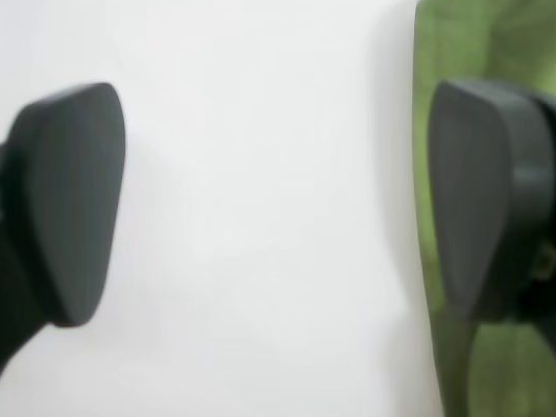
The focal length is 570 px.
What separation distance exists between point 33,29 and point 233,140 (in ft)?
0.523

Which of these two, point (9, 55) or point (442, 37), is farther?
point (9, 55)

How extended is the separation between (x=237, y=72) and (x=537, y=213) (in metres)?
0.227

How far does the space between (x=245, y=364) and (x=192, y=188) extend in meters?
0.089

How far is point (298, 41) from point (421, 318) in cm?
13.9

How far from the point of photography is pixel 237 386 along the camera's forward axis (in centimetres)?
26.8

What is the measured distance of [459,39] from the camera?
229 millimetres

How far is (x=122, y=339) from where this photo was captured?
297mm

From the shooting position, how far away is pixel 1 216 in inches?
3.12

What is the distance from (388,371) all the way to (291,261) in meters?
0.063

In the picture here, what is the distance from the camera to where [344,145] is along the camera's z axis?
0.255 meters

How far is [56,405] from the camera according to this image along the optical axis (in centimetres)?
30.7

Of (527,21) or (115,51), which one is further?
(115,51)

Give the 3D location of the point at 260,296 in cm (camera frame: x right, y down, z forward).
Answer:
(-0.8, 4.0, 26.8)

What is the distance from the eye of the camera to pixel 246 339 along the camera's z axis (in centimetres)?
26.8

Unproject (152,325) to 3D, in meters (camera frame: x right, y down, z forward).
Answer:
(-0.062, 0.057, 0.290)

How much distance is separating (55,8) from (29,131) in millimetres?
291

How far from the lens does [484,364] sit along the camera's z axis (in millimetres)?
211

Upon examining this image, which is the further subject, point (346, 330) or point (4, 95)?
point (4, 95)

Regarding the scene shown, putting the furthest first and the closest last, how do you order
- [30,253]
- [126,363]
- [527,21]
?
[126,363], [527,21], [30,253]

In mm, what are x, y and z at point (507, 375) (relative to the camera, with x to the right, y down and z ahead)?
(82, 59, 207)

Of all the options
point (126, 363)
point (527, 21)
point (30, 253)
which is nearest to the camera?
point (30, 253)

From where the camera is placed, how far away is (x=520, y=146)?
0.074m
